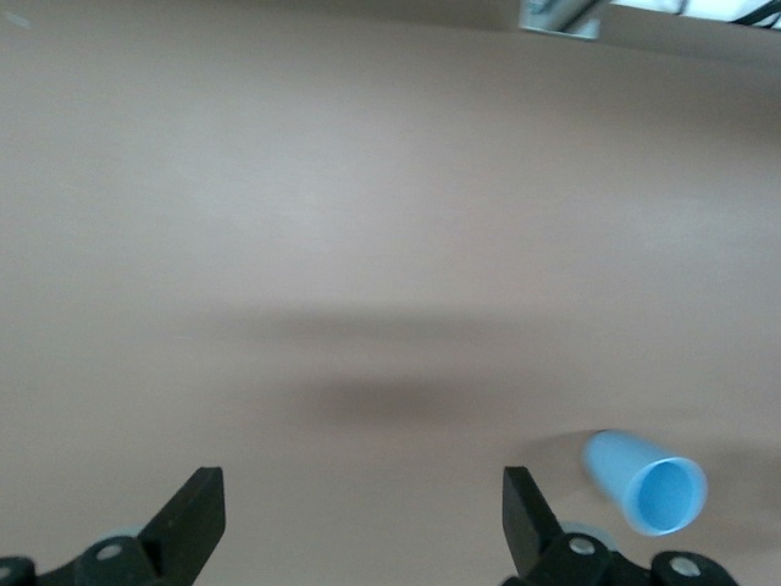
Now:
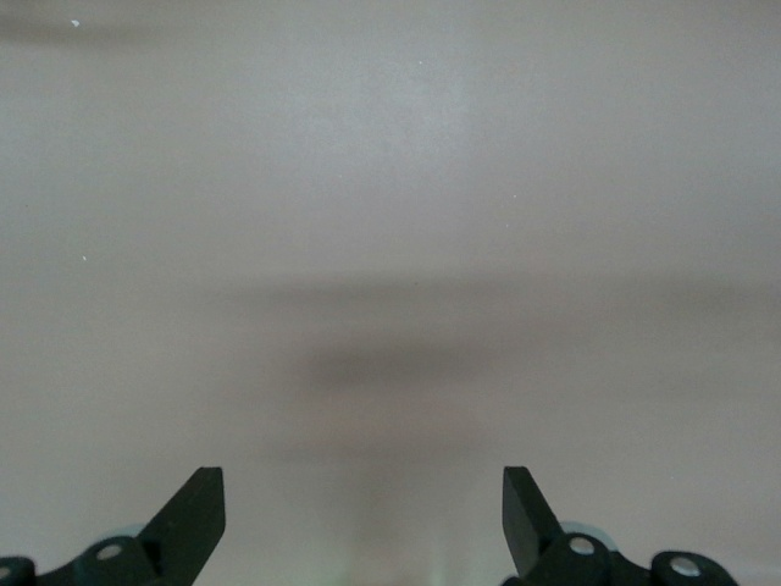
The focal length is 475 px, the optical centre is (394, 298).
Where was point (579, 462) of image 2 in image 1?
out of view
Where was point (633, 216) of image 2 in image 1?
[316, 371]
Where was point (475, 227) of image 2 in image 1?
[136, 377]
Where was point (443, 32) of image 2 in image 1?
[90, 170]
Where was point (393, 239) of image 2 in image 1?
[36, 387]
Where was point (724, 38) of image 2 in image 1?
[394, 202]
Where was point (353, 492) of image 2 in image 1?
out of view
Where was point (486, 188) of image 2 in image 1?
[147, 336]
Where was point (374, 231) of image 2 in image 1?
[11, 377]
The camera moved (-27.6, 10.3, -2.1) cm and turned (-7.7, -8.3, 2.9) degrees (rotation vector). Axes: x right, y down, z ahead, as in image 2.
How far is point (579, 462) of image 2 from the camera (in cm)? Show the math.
In image 1: out of view, so can't triangulate
Depth by eye ≈ 61.5 cm
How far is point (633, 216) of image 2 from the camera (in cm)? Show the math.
In image 1: (316, 371)
Lens distortion: small
With the camera's turn undone = (316, 371) rotated by (7.7, 8.3, -2.9) degrees = (388, 308)
Parallax in x = 388 - 633 = -245 px
Pixels from centre = 388 - 394 = -6 px
Depth = (focal length · move right - pixels from centre · move ahead) / parallax = (475 · (-27.6) - (-6) · (-2.1)) / (-245) = (-13110 - 12.6) / (-245) = -13122.6 / (-245) = 53.6 cm
